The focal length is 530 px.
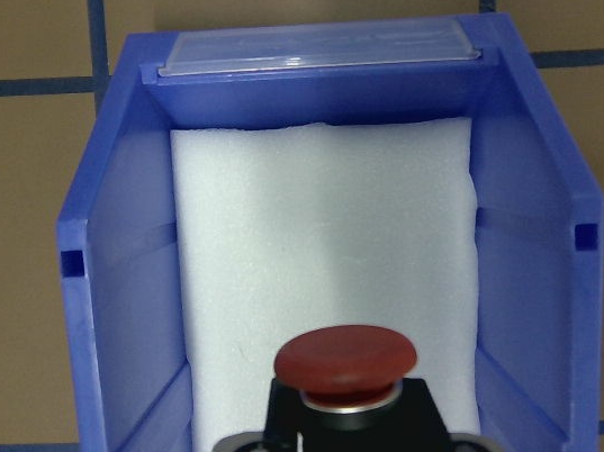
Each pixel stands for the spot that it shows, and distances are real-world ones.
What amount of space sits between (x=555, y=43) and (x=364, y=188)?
0.505ft

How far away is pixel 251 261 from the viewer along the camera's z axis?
0.307 meters

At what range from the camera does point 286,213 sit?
0.994 feet

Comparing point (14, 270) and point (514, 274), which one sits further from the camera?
point (14, 270)

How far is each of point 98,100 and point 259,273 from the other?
0.153 metres

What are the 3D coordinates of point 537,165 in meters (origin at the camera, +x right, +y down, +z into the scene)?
(0.100, -0.026, 0.220)

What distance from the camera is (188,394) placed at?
0.314 m

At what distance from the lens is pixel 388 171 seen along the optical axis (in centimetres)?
29.8

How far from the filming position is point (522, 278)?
24.3 centimetres

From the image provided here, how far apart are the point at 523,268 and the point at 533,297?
15 millimetres

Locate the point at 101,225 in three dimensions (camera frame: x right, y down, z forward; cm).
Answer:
(-8.1, 0.0, 21.6)

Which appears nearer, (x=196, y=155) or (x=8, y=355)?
(x=196, y=155)

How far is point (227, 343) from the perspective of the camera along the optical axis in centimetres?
31.4

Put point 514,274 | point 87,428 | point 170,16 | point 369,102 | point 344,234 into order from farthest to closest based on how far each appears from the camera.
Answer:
1. point 170,16
2. point 344,234
3. point 369,102
4. point 514,274
5. point 87,428

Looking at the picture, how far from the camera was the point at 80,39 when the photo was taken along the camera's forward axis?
13.14 inches

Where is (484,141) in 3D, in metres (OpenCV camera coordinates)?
(0.097, -0.045, 0.277)

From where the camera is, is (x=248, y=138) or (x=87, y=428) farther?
(x=248, y=138)

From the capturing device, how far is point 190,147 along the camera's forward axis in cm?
30.3

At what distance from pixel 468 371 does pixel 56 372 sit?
269 mm

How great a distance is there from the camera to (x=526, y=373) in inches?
9.62

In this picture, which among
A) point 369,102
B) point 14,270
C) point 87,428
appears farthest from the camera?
point 14,270

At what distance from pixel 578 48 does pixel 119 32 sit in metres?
0.287

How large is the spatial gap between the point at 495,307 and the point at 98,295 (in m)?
0.196
